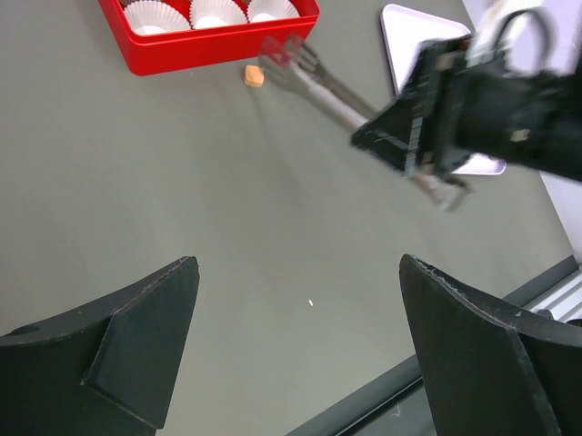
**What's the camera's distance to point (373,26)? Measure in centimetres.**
59.3 cm

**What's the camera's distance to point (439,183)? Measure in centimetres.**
29.4 cm

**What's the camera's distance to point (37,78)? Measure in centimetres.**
36.6 cm

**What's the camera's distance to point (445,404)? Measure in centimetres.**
10.2 cm

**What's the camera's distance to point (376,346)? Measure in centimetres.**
45.2 cm

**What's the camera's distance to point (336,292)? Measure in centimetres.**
44.7 cm

